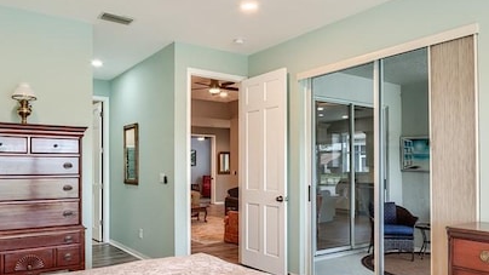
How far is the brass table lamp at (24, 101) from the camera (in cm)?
335.0
